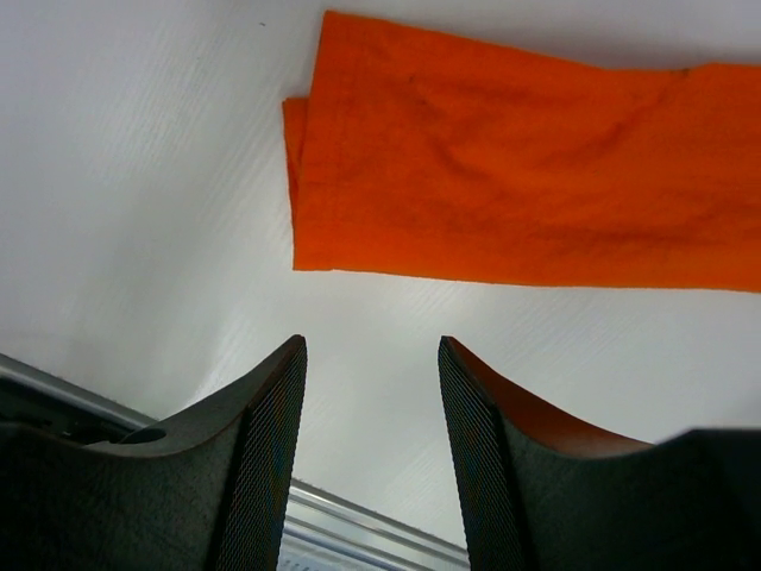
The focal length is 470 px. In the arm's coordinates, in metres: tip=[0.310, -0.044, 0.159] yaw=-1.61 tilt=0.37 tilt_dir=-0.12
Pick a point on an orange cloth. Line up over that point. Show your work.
Orange cloth: at (450, 157)
Spot straight below the gripper: (364, 202)
Error right in the image ≈ 0.047 m
Error up in the image ≈ 0.026 m
Image right, in the arm's axes = (cos(yaw), sin(yaw)) = (cos(-1.61), sin(-1.61)) = (-0.039, -0.999)
Image up, in the arm's axes = (-sin(yaw), cos(yaw)) = (0.999, -0.039)
Move = error right * image right + error up * image up = 0.047 * (-0.039, -0.999) + 0.026 * (0.999, -0.039) = (0.024, -0.048) m
New position = tip + move = (0.310, -0.044) + (0.024, -0.048) = (0.334, -0.092) m
Length of the move = sqrt(0.024^2 + (-0.048)^2) = 0.054 m
Lined up to begin with (within 0.02 m)? 0.054 >= 0.02, so no
